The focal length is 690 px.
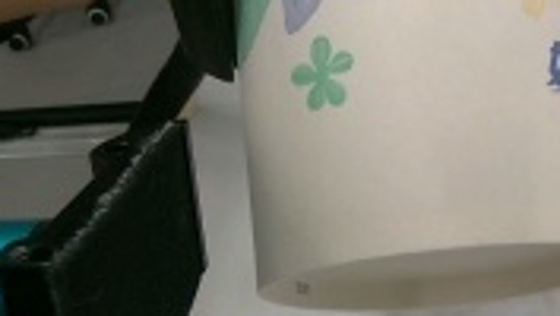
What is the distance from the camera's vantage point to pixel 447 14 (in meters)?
0.086

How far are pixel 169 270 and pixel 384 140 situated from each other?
3.6 cm

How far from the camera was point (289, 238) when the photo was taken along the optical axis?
92 mm

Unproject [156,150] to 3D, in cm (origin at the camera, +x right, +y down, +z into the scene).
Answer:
(-1.6, -0.1, 9.8)

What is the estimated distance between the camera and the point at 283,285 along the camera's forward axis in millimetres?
96

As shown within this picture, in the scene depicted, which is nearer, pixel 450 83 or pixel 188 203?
pixel 450 83

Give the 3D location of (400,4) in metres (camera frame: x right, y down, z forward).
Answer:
(0.016, -0.020, 0.088)

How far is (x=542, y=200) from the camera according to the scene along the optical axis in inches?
3.23

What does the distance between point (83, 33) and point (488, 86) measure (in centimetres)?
193.9

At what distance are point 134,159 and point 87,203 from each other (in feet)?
0.038

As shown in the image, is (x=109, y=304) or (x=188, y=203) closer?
(x=109, y=304)

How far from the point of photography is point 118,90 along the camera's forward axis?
5.411 ft

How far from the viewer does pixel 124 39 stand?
1.866 m

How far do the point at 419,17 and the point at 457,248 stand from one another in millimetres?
30

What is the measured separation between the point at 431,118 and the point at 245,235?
20.8cm

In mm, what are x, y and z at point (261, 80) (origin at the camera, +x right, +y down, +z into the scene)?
(-2, -11, 98)

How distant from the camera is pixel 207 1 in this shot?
0.340ft

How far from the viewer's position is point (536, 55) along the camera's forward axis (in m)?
0.085

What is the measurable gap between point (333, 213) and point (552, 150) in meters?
0.029

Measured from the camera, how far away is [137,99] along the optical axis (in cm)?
159.9
